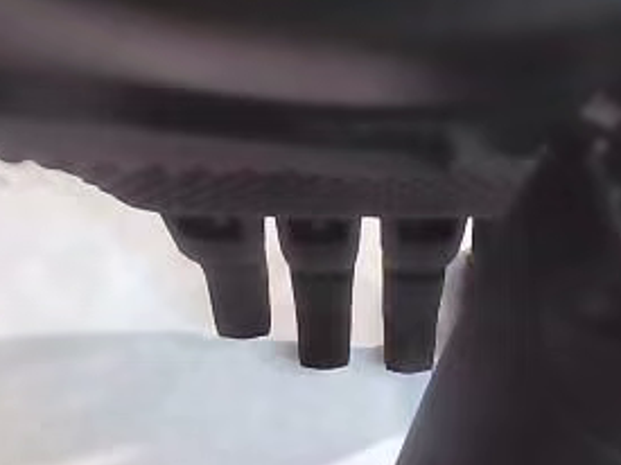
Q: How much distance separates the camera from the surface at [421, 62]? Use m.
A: The surface at [421, 62] sits about 0.058 meters away.
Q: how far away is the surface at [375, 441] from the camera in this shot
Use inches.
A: I'd say 8.3 inches.
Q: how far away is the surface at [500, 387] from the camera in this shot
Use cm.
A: Around 6.1 centimeters.
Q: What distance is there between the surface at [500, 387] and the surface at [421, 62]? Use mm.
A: Estimated: 29 millimeters.
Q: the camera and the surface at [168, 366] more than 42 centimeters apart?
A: Nope
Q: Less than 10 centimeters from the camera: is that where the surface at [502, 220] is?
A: Yep
